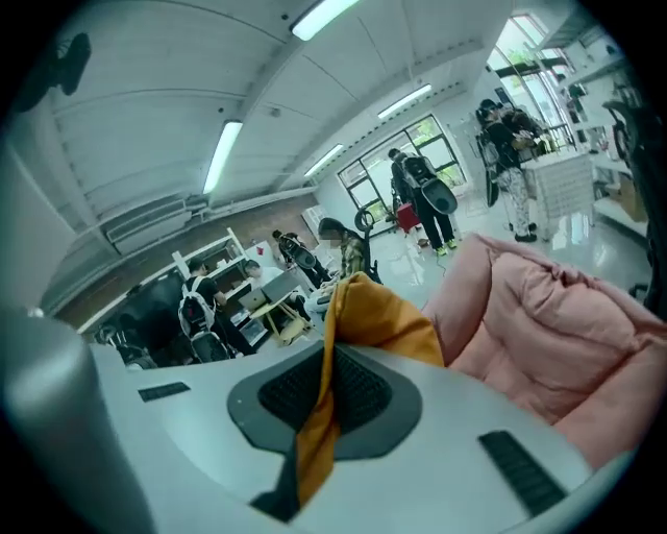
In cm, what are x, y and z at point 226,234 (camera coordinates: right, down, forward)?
(-234.7, -67.4, 304.3)

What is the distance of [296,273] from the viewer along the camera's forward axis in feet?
11.546

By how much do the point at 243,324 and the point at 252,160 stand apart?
9.678ft

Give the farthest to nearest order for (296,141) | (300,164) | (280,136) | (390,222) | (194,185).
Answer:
(390,222) > (300,164) > (296,141) > (280,136) > (194,185)

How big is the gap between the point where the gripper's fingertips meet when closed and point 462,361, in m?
0.565

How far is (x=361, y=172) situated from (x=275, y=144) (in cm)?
325.3

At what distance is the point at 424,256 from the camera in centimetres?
233.7

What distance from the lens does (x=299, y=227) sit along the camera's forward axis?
4.673 metres

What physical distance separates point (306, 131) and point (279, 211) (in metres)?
2.317

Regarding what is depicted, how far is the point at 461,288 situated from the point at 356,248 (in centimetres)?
84.9

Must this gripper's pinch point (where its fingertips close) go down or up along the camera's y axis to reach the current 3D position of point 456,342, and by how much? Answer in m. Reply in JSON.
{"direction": "down", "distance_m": 0.200}

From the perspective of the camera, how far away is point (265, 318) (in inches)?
72.38

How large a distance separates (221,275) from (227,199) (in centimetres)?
177.1

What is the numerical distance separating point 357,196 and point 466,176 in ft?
11.419

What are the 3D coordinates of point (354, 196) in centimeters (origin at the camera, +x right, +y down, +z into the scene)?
(75.4, -243.9, 534.6)

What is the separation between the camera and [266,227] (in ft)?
12.603

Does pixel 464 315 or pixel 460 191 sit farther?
pixel 460 191

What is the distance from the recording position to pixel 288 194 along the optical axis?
427.7cm

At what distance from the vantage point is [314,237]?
16.341 ft

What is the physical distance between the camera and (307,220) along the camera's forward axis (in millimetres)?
4865

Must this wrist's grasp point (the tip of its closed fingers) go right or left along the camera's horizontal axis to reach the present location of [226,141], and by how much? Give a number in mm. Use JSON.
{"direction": "left", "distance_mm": 1170}

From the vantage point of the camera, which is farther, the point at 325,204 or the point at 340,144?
the point at 325,204

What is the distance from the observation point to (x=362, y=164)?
4636 millimetres

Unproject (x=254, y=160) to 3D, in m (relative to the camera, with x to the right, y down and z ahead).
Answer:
(-1.494, -1.985, 2.484)

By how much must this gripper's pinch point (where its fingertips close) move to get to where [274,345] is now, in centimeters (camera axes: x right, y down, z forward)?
(-91.6, 121.1, 211.6)

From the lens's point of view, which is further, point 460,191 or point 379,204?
point 379,204

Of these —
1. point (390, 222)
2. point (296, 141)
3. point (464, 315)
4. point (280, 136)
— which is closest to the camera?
point (464, 315)
